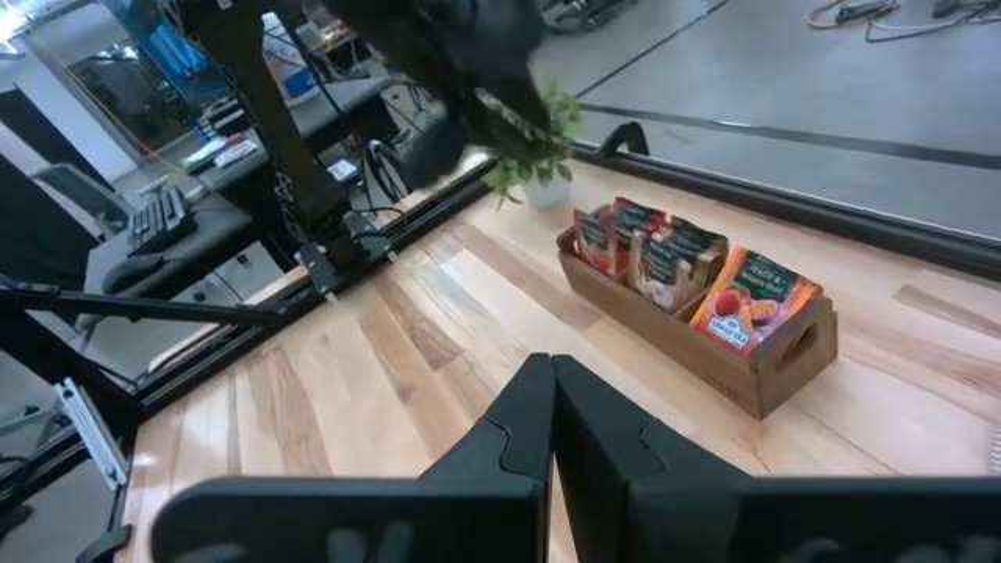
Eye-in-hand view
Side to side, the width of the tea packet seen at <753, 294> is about 5.7 centimetres.
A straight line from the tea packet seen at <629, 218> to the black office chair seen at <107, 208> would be 355.5 centimetres long.
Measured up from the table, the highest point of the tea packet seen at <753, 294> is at 7.3 centimetres.
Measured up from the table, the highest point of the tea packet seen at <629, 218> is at 6.9 centimetres.
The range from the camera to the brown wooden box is 34.5 centimetres.
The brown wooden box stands 5.3 centimetres high.
